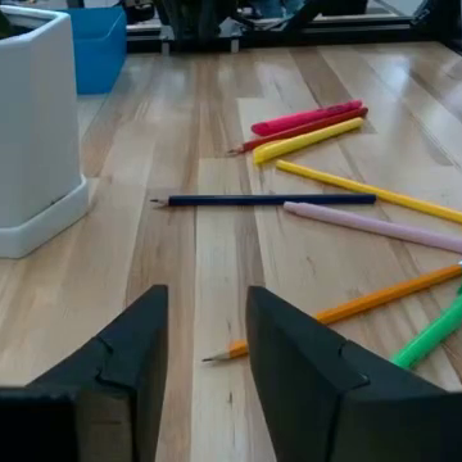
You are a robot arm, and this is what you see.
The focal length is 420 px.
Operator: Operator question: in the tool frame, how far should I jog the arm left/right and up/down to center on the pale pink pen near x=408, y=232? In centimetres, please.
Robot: right: 15 cm, then down: 4 cm
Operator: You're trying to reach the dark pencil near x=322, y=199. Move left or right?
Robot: right
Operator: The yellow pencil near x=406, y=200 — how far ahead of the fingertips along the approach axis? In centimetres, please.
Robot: about 21 cm
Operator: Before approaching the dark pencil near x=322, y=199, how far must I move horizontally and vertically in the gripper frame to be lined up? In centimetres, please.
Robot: right: 10 cm, then down: 3 cm
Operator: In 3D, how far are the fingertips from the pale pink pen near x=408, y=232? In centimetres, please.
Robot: about 24 cm
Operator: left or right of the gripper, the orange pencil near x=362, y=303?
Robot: right
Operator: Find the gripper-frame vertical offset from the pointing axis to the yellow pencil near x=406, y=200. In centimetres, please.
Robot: down: 3 cm
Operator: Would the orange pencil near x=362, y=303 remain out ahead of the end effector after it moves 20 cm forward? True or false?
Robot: false
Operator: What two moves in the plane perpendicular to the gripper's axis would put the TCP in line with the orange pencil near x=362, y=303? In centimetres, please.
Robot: right: 10 cm, then down: 6 cm
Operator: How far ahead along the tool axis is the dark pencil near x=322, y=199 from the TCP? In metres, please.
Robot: about 0.22 m
